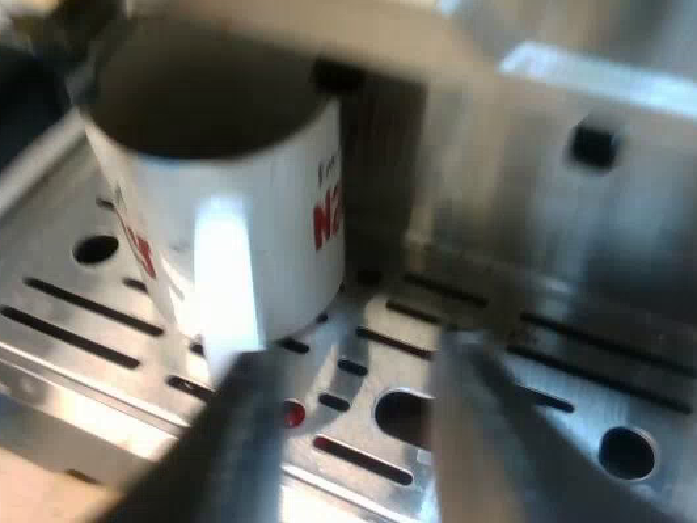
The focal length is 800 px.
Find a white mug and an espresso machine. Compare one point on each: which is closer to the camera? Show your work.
White mug: pixel (212, 133), depth ≈ 24.4 cm
Espresso machine: pixel (533, 58), depth ≈ 13.8 cm
Comparison: 13.8 < 24.4
Closer: espresso machine
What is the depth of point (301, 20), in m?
0.15
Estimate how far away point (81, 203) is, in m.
0.38
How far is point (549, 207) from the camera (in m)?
0.30
